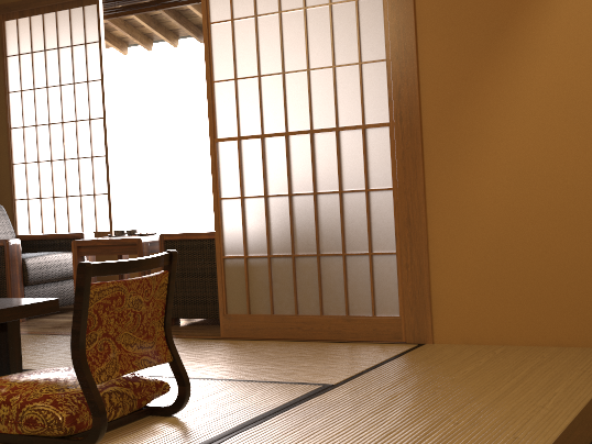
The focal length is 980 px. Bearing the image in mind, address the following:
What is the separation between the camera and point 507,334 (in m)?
4.27

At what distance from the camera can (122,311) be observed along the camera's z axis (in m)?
2.91

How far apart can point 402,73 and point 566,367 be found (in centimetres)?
149

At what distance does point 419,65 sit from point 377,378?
149cm

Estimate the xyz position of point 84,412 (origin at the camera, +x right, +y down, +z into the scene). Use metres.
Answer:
(-0.63, 0.57, 2.86)

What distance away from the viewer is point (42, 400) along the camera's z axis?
2.86 m

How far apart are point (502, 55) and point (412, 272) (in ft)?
3.37

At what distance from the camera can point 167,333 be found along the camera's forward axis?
3.16 metres

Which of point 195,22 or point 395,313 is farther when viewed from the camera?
point 195,22

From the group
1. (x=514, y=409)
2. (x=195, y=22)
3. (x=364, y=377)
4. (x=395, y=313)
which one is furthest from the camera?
(x=195, y=22)

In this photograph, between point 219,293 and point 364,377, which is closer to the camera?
point 364,377

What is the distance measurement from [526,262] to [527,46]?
0.91 metres

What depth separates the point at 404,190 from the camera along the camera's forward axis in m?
4.43

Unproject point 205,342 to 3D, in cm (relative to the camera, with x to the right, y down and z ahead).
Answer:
(-45, 60, 481)

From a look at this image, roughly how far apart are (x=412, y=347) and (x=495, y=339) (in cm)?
36

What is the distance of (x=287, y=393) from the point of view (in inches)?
136

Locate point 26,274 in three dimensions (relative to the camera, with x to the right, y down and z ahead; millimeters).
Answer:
(-1701, 331, 6082)

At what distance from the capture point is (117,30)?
8.90 m

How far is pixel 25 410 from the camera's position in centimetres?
283

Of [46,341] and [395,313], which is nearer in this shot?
[46,341]

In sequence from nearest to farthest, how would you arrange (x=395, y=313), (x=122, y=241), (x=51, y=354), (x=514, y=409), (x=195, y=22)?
(x=514, y=409)
(x=51, y=354)
(x=122, y=241)
(x=395, y=313)
(x=195, y=22)

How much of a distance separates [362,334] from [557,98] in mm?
1377

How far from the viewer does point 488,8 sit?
4.24m
